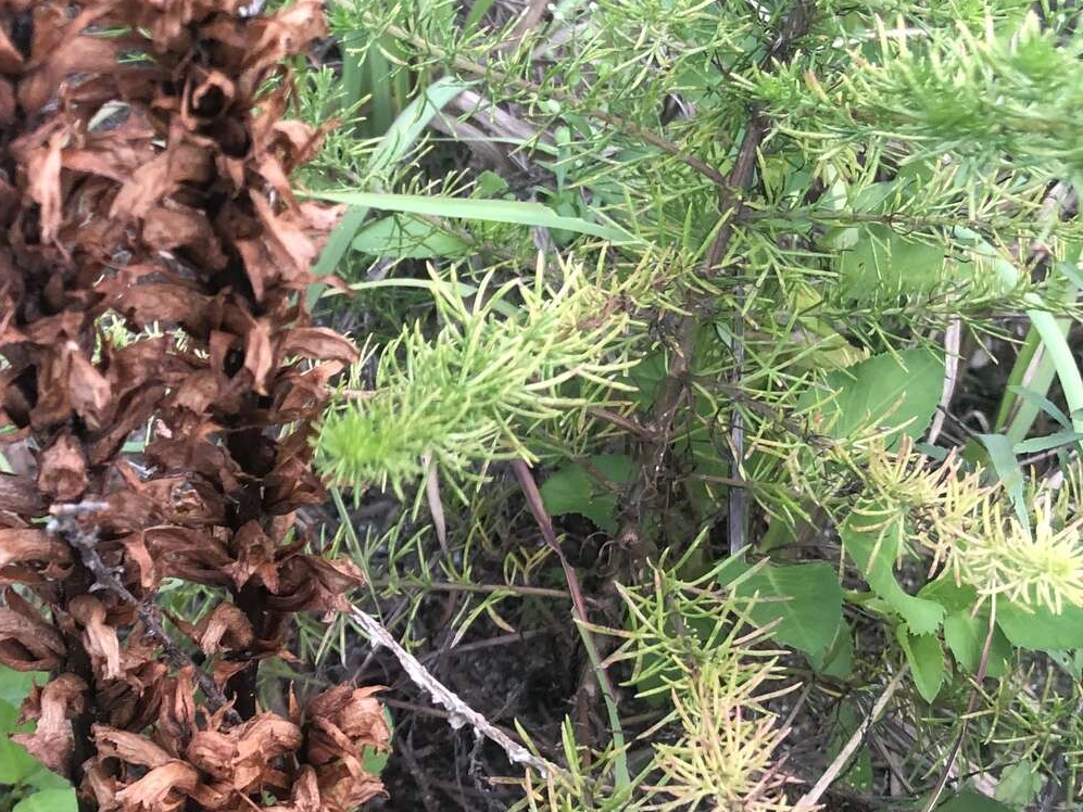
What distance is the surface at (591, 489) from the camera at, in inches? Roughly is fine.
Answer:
Roughly 16 inches from the viewpoint.
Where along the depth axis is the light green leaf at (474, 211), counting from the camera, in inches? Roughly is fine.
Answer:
15 inches from the camera.
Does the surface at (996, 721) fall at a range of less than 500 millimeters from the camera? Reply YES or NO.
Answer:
YES
